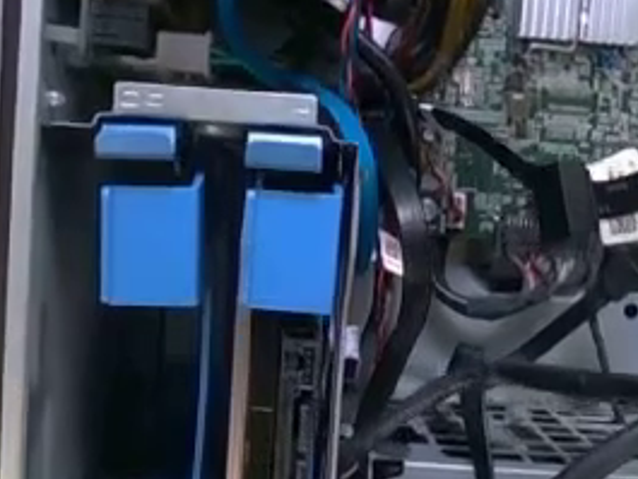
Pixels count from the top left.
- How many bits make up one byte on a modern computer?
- Eight bits
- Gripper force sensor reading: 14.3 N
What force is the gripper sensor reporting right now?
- 14.3 N
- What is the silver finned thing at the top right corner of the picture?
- It looks like a metal heat sink.
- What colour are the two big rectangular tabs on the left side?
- The two big rectangular tabs are blue.
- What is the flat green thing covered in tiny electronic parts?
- It is a circuit board.
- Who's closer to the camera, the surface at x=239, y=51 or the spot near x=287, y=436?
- The spot near x=287, y=436
